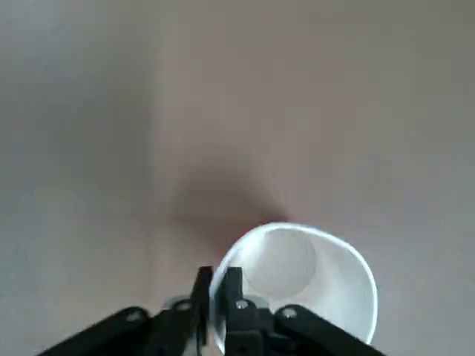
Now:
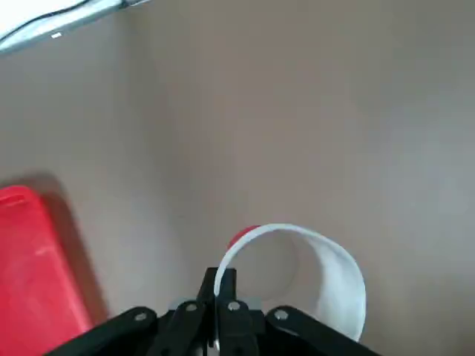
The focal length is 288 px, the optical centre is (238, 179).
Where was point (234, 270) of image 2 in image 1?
on the gripper
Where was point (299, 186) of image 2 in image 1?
[27, 316]
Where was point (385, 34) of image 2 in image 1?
[245, 105]
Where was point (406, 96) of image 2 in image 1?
[253, 215]
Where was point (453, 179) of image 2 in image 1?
out of view
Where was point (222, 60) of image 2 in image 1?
out of view
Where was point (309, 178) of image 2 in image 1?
[51, 306]
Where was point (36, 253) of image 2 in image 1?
out of view
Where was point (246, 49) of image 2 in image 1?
[17, 48]
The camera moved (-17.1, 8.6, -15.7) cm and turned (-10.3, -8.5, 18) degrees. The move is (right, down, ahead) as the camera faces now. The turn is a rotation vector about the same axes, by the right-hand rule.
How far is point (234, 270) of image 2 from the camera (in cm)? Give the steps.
Same point in image 1: it moves with the camera, so can't triangulate
Depth: about 14.4 cm
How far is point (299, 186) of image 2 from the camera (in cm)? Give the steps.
Same point in image 1: (27, 316)
Lens distortion: small
Without the rotation = (27, 316) rotated by (10.3, 8.5, -18) degrees = (135, 292)
Parallax in x = 135 - 299 = -164 px
Pixels from centre = 135 - 238 = -103 px
Depth = (focal length * move right - pixels from centre * move ahead) / parallax = (288 * (-17.1) - (-103) * (-15.7)) / (-164) = (-4924.8 - 1617.1) / (-164) = -6541.9 / (-164) = 39.9 cm
